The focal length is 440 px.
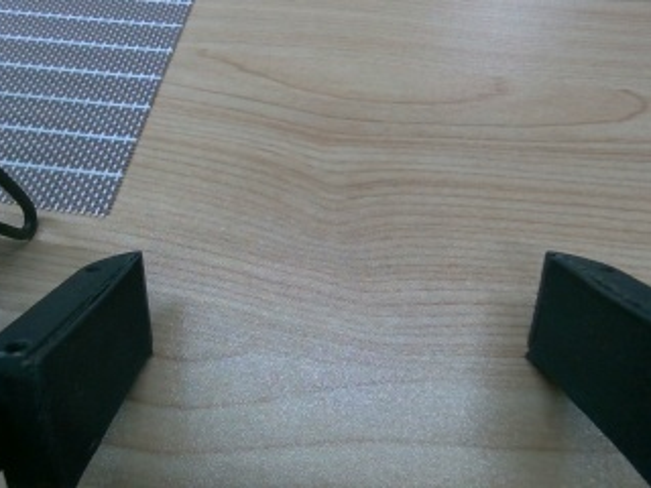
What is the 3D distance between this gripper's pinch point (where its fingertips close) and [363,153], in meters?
0.04

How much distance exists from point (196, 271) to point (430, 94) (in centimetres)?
8.8

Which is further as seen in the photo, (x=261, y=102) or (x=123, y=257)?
(x=261, y=102)

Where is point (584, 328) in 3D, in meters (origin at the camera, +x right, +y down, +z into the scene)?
(0.043, 0.014, 0.075)

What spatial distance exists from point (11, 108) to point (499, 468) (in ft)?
0.53

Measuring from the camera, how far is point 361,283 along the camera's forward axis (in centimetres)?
10.8

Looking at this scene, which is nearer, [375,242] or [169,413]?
[169,413]

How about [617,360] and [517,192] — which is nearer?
[617,360]

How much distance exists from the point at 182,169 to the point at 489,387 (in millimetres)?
94

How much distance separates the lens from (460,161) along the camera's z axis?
0.13 metres

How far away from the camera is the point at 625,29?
15.5 centimetres

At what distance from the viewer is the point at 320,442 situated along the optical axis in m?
0.09

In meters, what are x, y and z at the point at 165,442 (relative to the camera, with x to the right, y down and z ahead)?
(-0.033, 0.041, 0.089)

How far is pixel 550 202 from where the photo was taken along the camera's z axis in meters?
0.12

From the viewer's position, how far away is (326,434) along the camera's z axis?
0.301 ft

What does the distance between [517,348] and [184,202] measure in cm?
9.0

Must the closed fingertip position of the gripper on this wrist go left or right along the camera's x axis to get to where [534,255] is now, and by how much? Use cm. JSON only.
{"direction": "right", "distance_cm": 5.0}

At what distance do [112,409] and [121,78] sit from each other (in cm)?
10.6

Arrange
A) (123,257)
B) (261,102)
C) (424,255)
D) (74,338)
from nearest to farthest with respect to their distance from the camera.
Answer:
(74,338)
(123,257)
(424,255)
(261,102)

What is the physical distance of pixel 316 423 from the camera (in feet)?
0.30

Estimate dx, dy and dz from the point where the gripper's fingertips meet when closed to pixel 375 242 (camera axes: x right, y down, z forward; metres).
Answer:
(0.010, -0.007, 0.001)

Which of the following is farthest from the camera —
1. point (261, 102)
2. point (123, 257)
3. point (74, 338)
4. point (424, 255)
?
point (261, 102)

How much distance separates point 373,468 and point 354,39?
12.8 centimetres

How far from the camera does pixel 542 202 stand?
12.1cm

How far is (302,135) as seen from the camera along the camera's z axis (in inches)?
5.05

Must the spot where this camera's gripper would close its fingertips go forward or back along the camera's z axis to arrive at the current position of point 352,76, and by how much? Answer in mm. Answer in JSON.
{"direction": "forward", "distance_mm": 27}

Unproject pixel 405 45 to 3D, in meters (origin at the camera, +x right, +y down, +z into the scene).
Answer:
(0.026, -0.066, 0.147)
